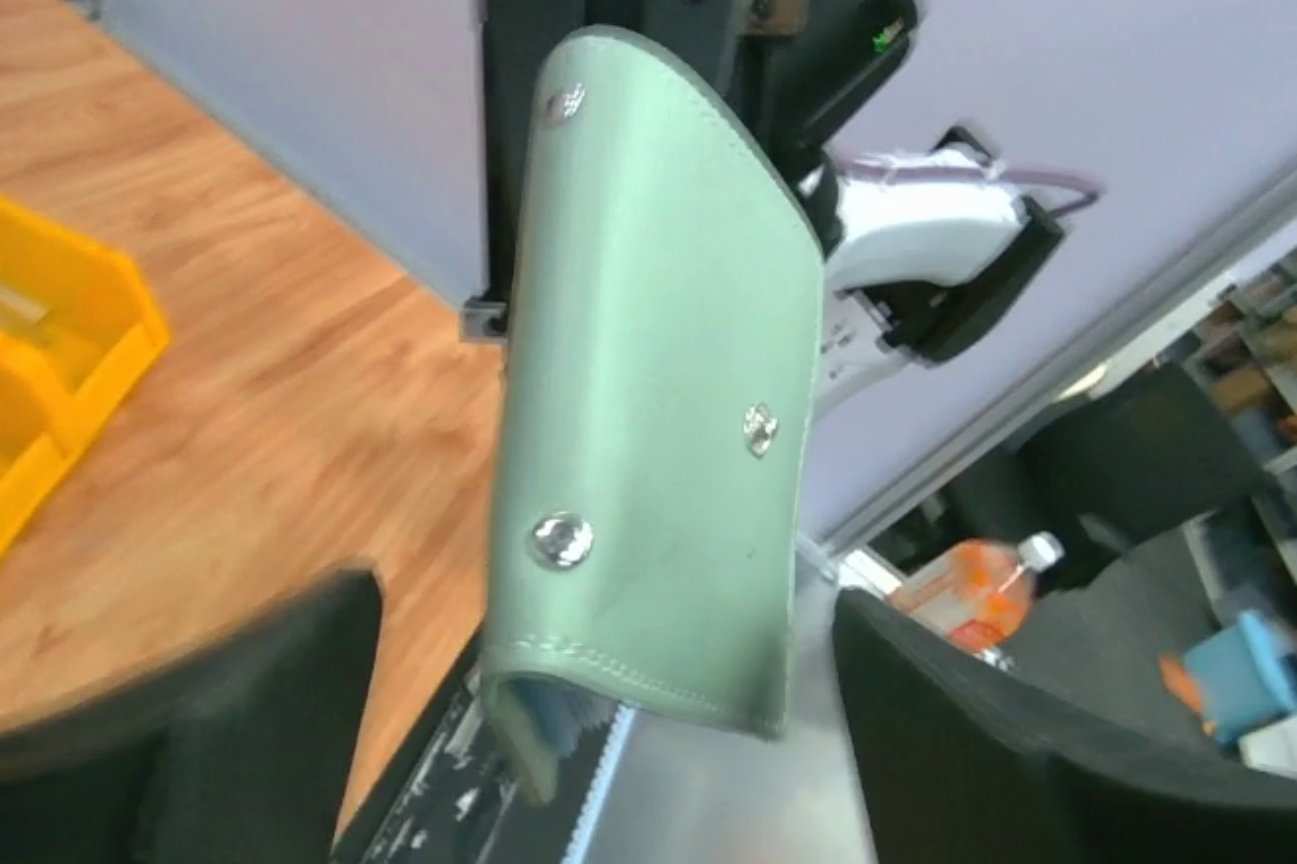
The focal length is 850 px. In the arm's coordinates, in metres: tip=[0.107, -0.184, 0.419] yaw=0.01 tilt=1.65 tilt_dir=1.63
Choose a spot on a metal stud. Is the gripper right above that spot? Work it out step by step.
Metal stud: at (561, 536)
Spot straight below the gripper: (605, 586)
Offset right in the picture ≈ -0.023 m
Offset up in the picture ≈ -0.022 m (measured in the arm's xy plane; from this camera angle, the point appears above the landing spot)
Picture right, in the arm's axes = (cos(yaw), sin(yaw)) = (cos(0.01), sin(0.01)) = (1.000, 0.010)
Picture up, in the arm's axes = (-sin(yaw), cos(yaw)) = (-0.010, 1.000)
Move = offset right × picture right + offset up × picture up = -0.023 × (1.000, 0.010) + (-0.022) × (-0.010, 1.000) = (-0.023, -0.022) m
Goal = tip + move = (0.107, -0.184) + (-0.023, -0.022) = (0.084, -0.206) m
Length of the move = √((-0.023)² + (-0.022)²) = 0.032 m
Lined up (within 0.02 m)? 0.032 ≥ 0.02, so no
